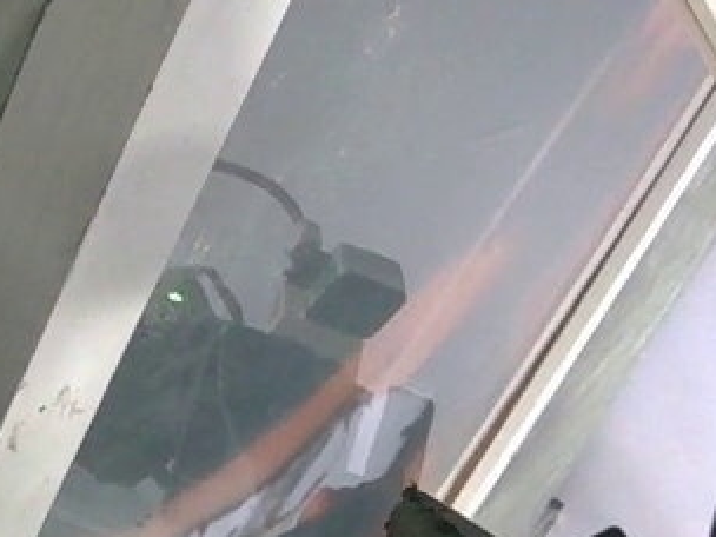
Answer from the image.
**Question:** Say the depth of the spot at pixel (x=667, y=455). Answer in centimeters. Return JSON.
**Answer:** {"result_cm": 82.9}

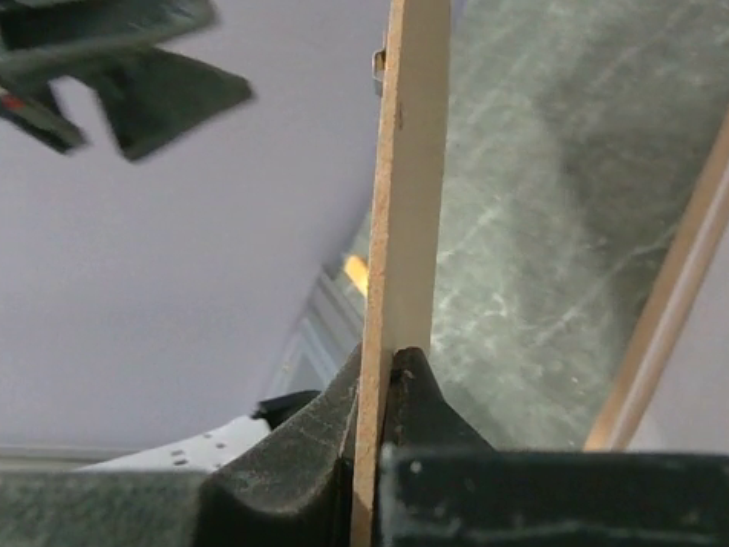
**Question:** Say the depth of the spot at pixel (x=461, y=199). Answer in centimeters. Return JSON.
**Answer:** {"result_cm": 62.0}

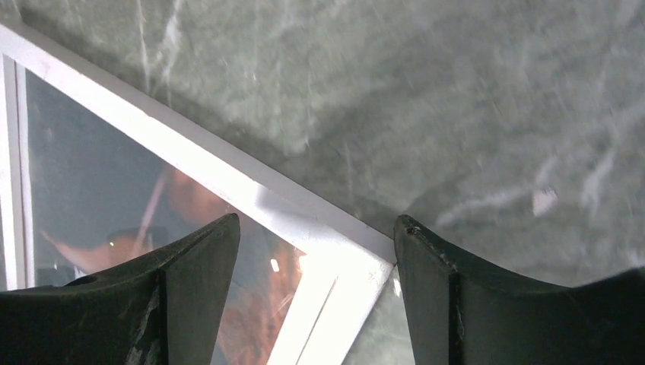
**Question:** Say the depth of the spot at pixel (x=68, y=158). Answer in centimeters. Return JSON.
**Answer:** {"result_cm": 26.6}

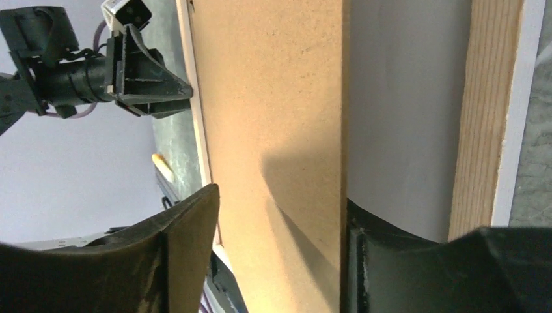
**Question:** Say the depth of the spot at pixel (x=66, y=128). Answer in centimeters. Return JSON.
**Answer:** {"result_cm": 61.4}

